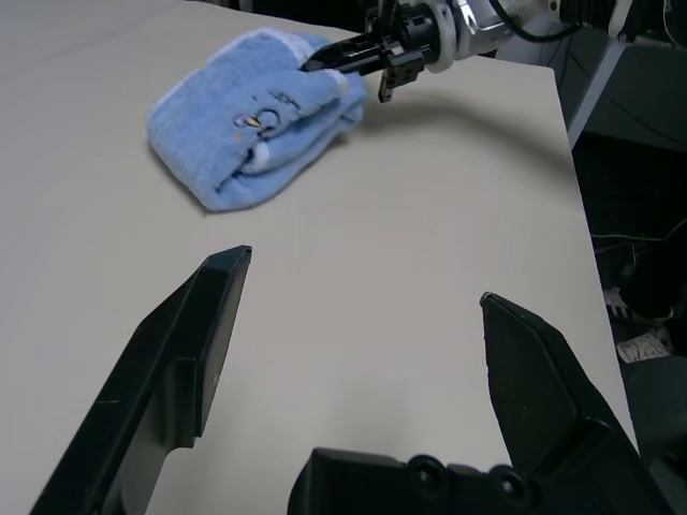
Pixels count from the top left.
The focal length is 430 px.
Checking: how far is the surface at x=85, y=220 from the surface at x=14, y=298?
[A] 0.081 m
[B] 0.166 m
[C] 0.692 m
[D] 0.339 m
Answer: A
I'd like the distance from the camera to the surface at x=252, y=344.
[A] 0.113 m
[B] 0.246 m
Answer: B
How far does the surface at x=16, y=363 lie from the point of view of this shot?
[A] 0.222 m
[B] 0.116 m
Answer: A
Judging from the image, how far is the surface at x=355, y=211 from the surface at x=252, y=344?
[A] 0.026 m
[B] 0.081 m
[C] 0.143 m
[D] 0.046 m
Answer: C
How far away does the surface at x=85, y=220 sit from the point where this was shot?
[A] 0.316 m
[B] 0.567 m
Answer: A
